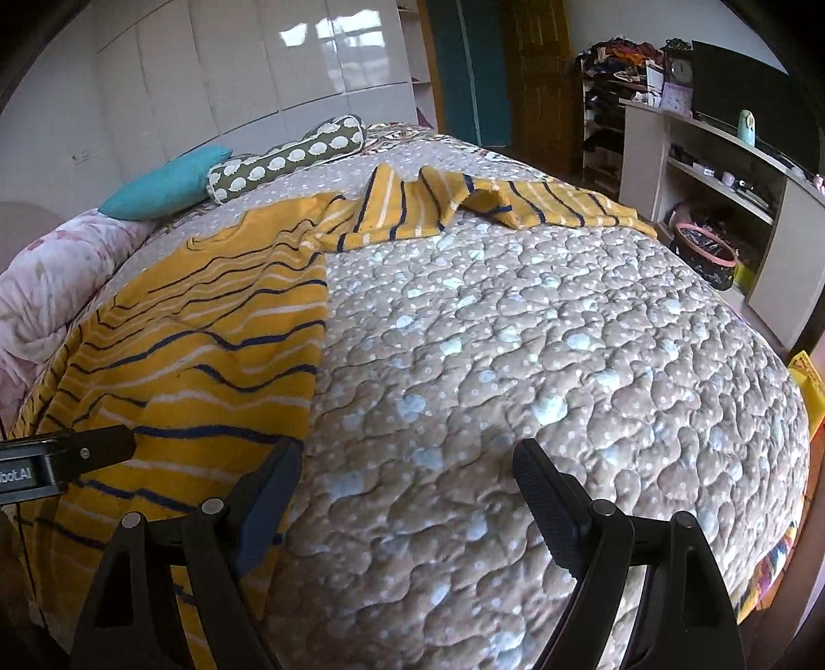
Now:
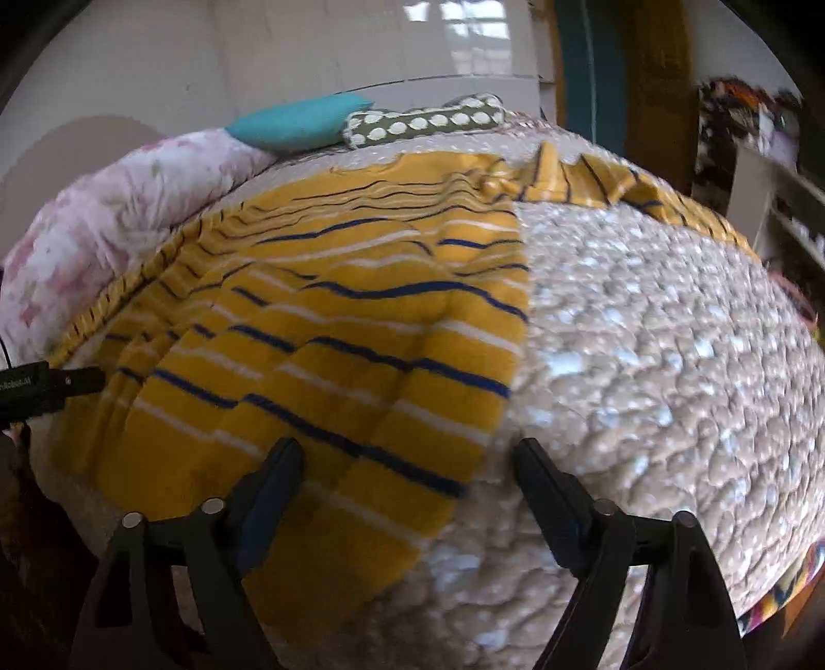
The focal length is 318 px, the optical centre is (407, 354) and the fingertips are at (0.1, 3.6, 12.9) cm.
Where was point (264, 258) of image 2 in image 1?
[115, 382]
